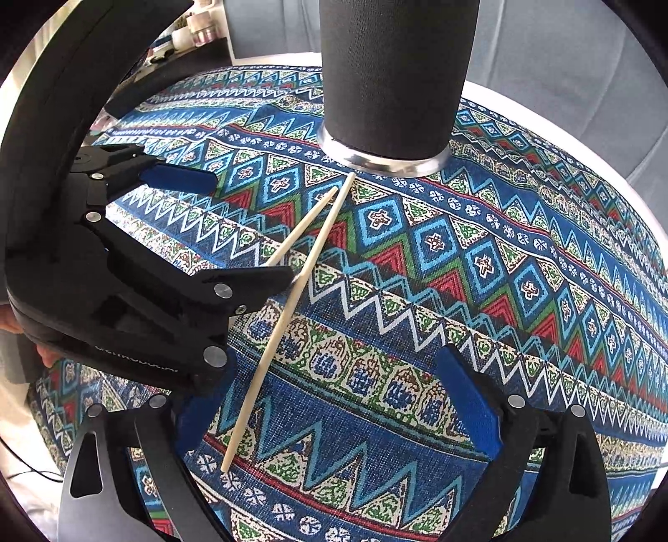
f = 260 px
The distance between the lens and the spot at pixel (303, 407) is 10.5 cm.
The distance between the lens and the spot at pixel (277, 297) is 13.0 cm.
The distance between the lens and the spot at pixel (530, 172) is 18.3 cm.
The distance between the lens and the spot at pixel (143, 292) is 6.8 cm.
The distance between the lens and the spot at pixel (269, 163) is 18.5 cm.
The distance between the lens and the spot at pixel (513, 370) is 10.7 cm.
